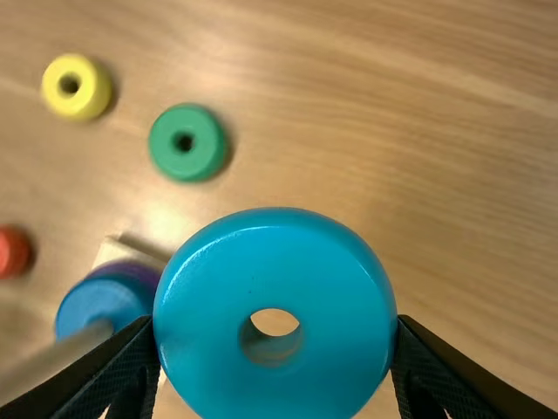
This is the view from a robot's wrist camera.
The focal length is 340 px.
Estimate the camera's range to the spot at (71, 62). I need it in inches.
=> 9.9 in
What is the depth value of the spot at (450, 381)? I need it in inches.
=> 2.4 in
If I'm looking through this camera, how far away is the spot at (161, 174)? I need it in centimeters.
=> 26.7 cm
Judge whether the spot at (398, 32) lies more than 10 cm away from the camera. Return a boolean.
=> true
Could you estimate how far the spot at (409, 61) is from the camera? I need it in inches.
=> 9.8 in
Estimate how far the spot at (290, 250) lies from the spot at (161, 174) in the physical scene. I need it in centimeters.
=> 21.4 cm
